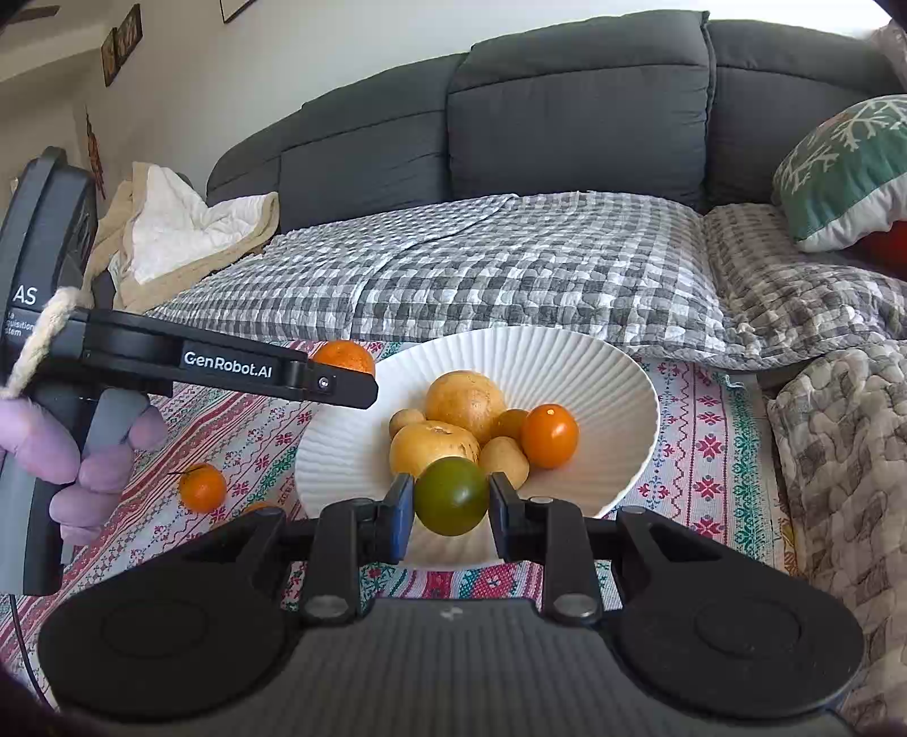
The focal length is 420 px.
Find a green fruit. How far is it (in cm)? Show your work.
Position in the image: (452, 490)
Opposite edges: (451, 456), (451, 536)
Size in the image = 536 - 456 = 80 px
True size ≈ 2.7 cm
Distance = focal length * true size / size in the image = 420 * 2.7 / 80 = 14.2 cm
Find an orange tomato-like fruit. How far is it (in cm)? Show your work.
Position in the image: (549, 436)
Opposite edges: (549, 403), (549, 468)
Size in the image = 468 - 403 = 65 px
True size ≈ 3.4 cm
Distance = focal length * true size / size in the image = 420 * 3.4 / 65 = 22.0 cm
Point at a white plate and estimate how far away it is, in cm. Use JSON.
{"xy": [537, 367], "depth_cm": 29.4}
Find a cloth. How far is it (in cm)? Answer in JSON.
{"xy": [659, 280], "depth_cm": 32.2}
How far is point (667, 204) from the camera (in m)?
0.592
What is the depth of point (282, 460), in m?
0.306
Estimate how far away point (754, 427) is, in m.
0.214
